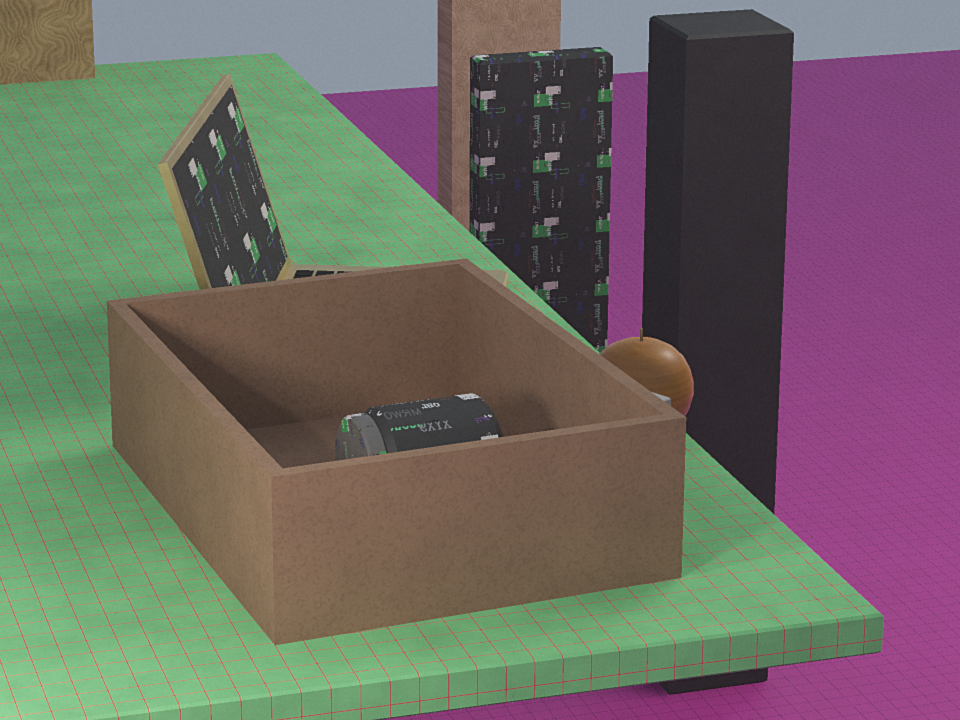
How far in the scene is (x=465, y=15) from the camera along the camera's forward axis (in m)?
4.402

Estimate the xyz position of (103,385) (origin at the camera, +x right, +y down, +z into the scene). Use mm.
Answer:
(-313, 21, 2368)

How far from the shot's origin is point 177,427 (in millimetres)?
2047

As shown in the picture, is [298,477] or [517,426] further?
[517,426]

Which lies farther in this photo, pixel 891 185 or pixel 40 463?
pixel 891 185

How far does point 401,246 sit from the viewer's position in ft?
9.015

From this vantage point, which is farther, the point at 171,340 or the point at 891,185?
the point at 891,185

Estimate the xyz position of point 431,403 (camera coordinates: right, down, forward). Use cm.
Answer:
(-3.5, 3.1, 204.9)

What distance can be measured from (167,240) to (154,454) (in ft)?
2.218

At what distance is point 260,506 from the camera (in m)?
1.877

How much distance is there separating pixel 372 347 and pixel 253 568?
1.335 ft

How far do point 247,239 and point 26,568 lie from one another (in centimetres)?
57.4

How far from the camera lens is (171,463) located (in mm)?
2075

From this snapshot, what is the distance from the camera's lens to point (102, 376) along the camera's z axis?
2389 mm

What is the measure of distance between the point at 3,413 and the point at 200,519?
1.139 ft

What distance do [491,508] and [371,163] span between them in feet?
3.829

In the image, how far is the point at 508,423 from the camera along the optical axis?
2.231 metres

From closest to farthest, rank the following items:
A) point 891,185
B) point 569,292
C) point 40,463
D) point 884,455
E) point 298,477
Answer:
point 298,477 → point 40,463 → point 569,292 → point 884,455 → point 891,185

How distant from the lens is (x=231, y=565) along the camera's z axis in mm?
1959

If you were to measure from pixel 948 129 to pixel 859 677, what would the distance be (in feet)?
9.468

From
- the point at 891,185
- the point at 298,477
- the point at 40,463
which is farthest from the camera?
the point at 891,185

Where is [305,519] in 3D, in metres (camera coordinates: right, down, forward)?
(-0.114, 0.105, 1.865)

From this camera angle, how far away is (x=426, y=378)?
2.310m
